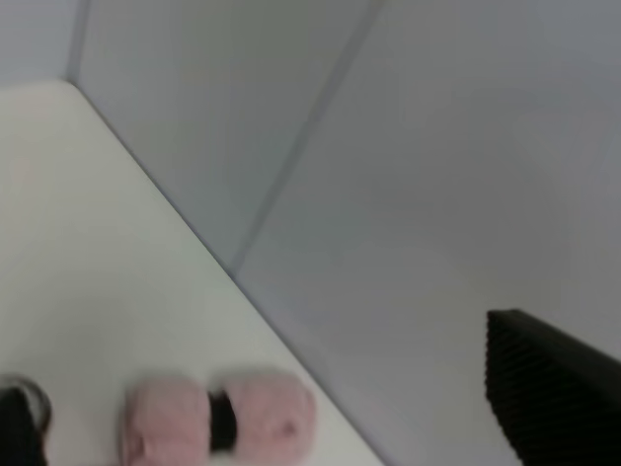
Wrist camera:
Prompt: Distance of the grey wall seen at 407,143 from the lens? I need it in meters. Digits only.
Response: 0.461

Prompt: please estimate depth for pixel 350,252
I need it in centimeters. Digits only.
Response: 54.4

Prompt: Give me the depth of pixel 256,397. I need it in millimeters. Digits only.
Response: 555

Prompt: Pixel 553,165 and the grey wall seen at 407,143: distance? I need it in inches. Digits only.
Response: 4.4

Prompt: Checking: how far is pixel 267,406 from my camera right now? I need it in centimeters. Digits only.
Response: 55.3

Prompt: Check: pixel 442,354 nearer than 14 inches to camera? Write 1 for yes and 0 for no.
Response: 0

